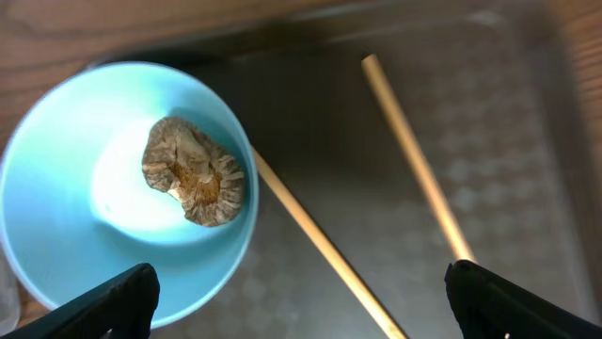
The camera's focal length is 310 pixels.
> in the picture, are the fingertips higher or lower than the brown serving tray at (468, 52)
In the picture, the fingertips appear lower than the brown serving tray at (468, 52).
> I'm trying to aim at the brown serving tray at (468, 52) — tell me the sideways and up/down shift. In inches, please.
In the wrist camera view, aligning the jaws with the brown serving tray at (468, 52) takes a move of 3.9 in to the right and 2.2 in up.
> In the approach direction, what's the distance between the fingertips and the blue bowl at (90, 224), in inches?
Moving straight along its axis, the tool tip reaches the level of the blue bowl at (90, 224) after 2.5 in.
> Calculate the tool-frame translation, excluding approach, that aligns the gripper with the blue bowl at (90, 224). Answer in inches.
In gripper coordinates, pointing the fingers straight at the blue bowl at (90, 224) calls for a shift of 4.5 in to the left and 1.1 in down.
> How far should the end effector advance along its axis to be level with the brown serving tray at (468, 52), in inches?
Moving straight along its axis, the tool tip reaches the level of the brown serving tray at (468, 52) after 4.8 in.
